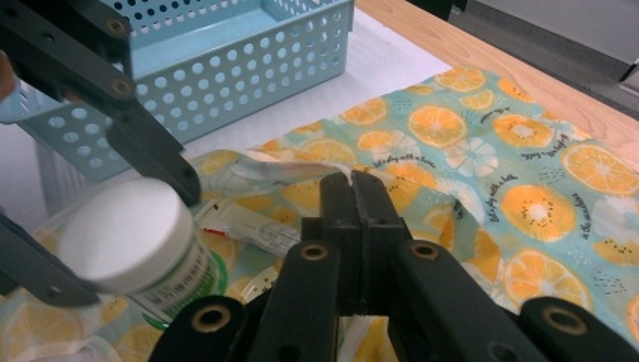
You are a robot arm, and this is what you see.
> Distance of the orange-print bag at (484,144) from camera < 190 millimeters? True or false?
False.
> Distance of the spot at pixel (555,58) from camera < 700 millimeters? True or false?
False.
> Distance of the spot at pixel (154,86) from camera < 300 millimeters? True or false?
True.
> Distance of the spot at pixel (36,269) from camera < 220 millimeters? True or false?
True.
> Distance of the spot at pixel (193,118) from camera < 100 millimeters? True or false?
False.
